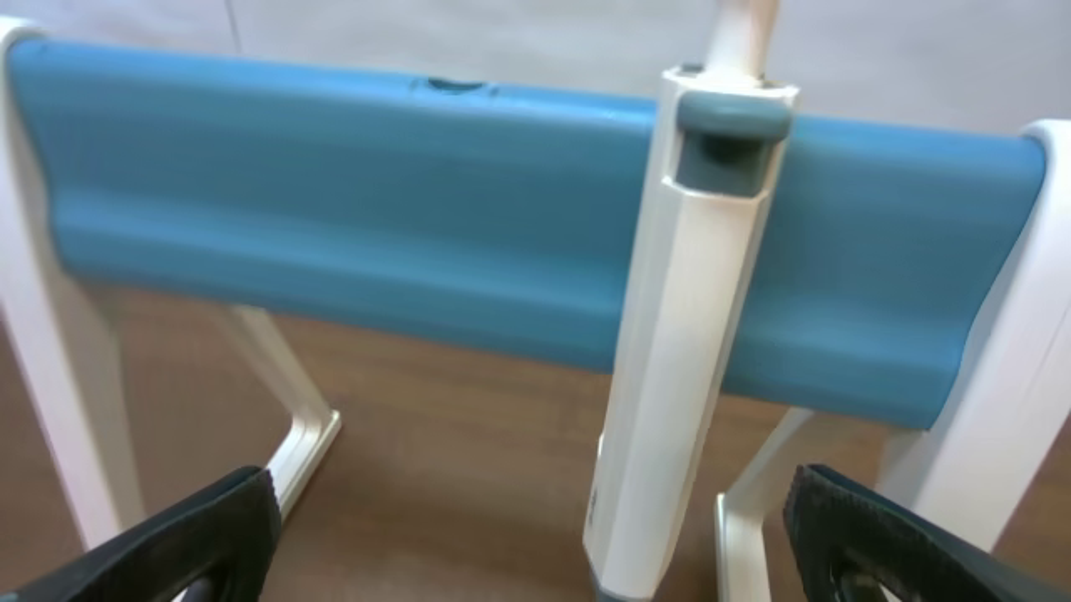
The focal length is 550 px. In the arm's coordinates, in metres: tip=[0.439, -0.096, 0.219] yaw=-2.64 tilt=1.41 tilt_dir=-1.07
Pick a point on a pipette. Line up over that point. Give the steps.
Pipette: at (686, 318)
Spot straight below the gripper: below the image
Error right in the image: about 0.031 m
Error up in the image: about 0.031 m
Image right, in the arm's axes = (cos(yaw), sin(yaw)) = (cos(-2.64), sin(-2.64)) = (-0.877, -0.481)
Image up, in the arm's axes = (-sin(yaw), cos(yaw)) = (0.481, -0.877)
Move = error right * image right + error up * image up = 0.031 * (-0.877, -0.481) + 0.031 * (0.481, -0.877) = (-0.012, -0.042) m
New position = tip + move = (0.439, -0.096) + (-0.012, -0.042) = (0.427, -0.138) m
Distance to move = sqrt((-0.012)^2 + (-0.042)^2) = 0.044 m
Lined up already (within 0.02 m)? 0.044 >= 0.02, so no
